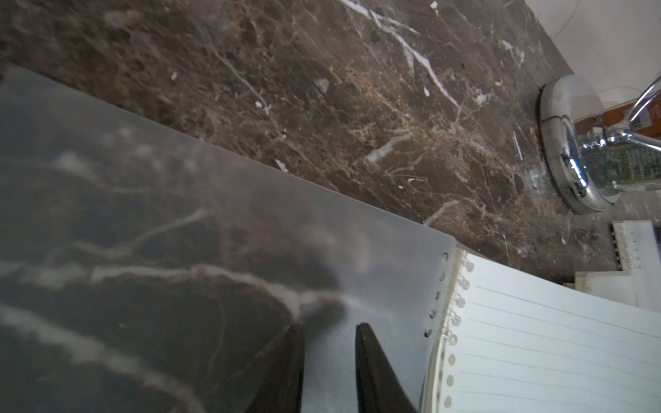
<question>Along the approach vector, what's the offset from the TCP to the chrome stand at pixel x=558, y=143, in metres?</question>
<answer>0.16 metres</answer>
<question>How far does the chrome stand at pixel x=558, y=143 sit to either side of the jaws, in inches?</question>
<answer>9 inches right</answer>
